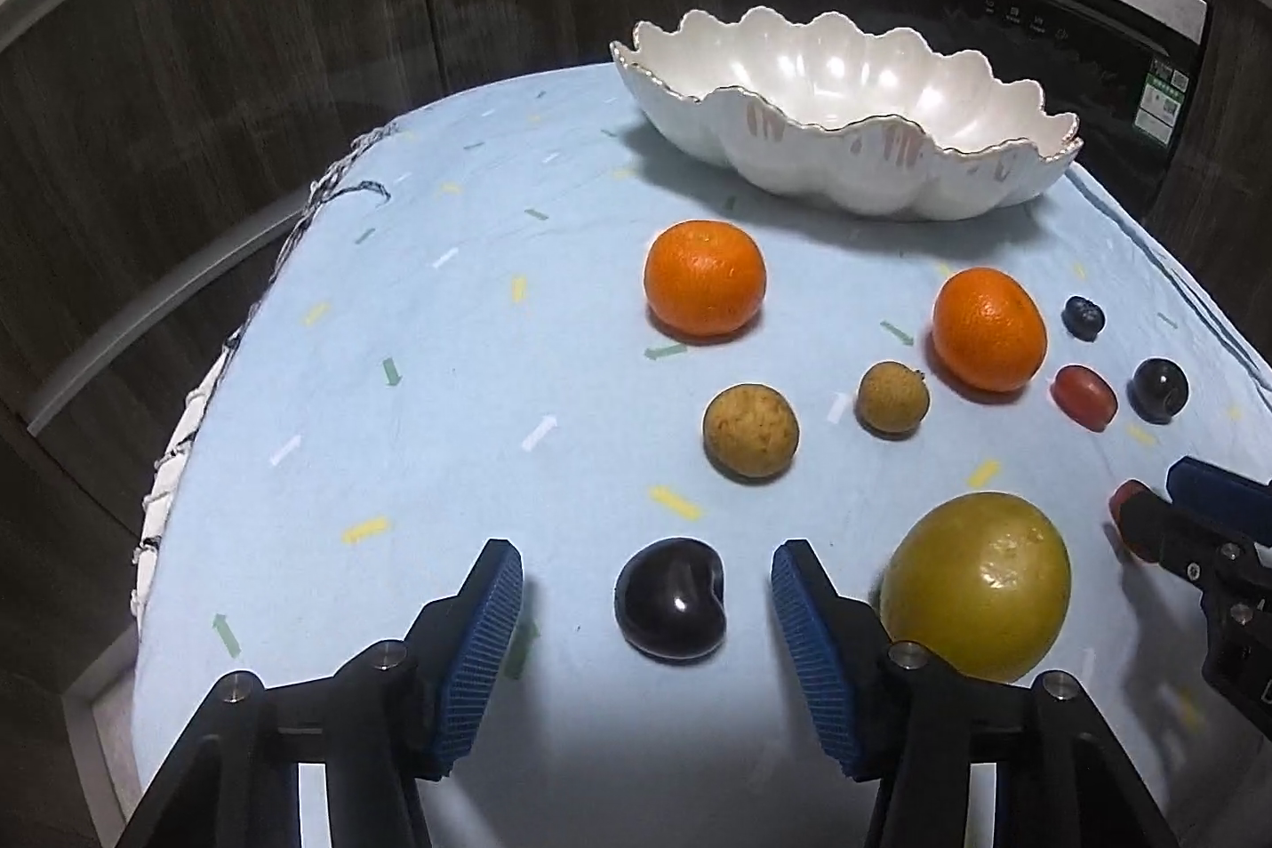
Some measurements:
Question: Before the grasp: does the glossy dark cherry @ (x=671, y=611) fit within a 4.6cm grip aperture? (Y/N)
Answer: Y

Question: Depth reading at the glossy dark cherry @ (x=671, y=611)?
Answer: 11.4cm

